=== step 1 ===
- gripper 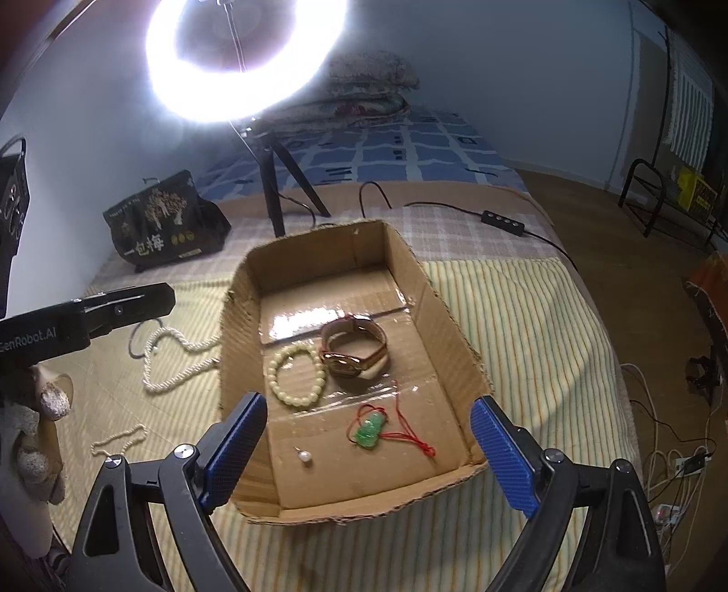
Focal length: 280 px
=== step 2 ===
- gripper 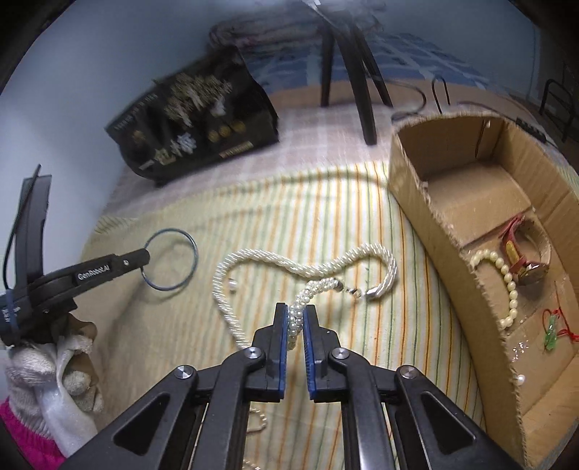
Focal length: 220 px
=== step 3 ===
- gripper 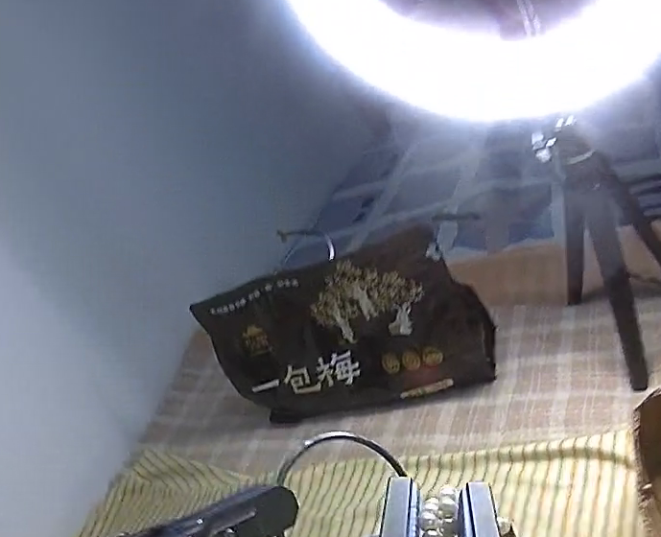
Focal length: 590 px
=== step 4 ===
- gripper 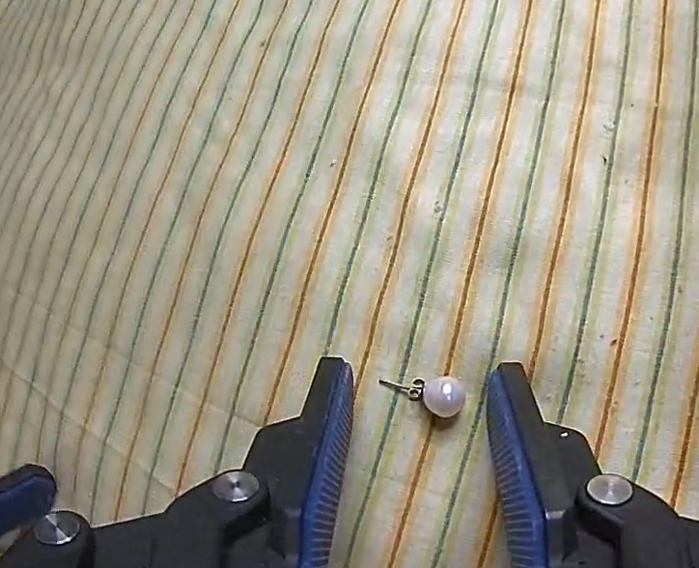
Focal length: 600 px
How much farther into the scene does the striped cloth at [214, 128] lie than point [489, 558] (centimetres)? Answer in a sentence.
With point [489, 558] set to zero depth, the striped cloth at [214, 128] sits at 5.1 centimetres.
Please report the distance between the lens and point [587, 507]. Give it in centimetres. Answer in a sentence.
From where the picture was taken, point [587, 507] is about 7.7 centimetres away.
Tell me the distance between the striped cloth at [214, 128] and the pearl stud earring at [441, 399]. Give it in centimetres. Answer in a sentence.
From the striped cloth at [214, 128] to the pearl stud earring at [441, 399] it is 10.0 centimetres.
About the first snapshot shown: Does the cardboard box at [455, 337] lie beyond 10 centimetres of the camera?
yes
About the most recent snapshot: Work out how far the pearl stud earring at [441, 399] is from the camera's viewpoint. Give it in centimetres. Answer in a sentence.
Along the camera's viewing axis, the pearl stud earring at [441, 399] is 12.3 centimetres out.
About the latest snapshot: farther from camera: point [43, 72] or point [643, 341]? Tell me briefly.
For point [43, 72] versus point [643, 341], the deeper object is point [43, 72].
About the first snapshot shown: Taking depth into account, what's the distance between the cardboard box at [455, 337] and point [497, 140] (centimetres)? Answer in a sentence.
A string stretched from the cardboard box at [455, 337] to point [497, 140] would measure 165.5 centimetres.
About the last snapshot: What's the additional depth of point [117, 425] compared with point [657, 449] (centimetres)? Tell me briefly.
The range offset of point [117, 425] beyond point [657, 449] is 4.3 centimetres.
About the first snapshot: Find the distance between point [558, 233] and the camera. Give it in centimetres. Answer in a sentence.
From where the picture was taken, point [558, 233] is about 95.4 centimetres away.
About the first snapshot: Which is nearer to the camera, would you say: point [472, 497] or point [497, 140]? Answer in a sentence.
The nearer to the camera, of point [472, 497] and point [497, 140], is point [472, 497].
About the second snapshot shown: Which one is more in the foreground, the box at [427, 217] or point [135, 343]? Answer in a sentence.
Comparing how far the box at [427, 217] and point [135, 343] are from the camera, the nearer is the box at [427, 217].
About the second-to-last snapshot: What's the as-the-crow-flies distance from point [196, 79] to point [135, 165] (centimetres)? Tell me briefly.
distance from point [196, 79] to point [135, 165] is roughly 19.7 centimetres
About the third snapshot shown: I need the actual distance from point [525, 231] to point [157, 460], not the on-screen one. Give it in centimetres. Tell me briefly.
From point [525, 231] to point [157, 460] it is 48.5 centimetres.
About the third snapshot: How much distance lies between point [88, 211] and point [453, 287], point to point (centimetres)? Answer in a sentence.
In the real scene, point [88, 211] and point [453, 287] are separated by 46.5 centimetres, point to point.
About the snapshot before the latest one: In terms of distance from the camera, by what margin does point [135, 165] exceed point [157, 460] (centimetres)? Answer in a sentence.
Relative to the camera, point [135, 165] is deeper than point [157, 460] by 16.5 centimetres.
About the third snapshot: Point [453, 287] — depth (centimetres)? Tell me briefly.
The camera's distance to point [453, 287] comes out to 44.0 centimetres.
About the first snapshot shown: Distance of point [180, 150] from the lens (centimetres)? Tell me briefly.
The camera depth at point [180, 150] is 67.3 centimetres.
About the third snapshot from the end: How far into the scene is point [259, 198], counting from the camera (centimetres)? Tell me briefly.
Looking through the camera, point [259, 198] is about 22.6 centimetres away.
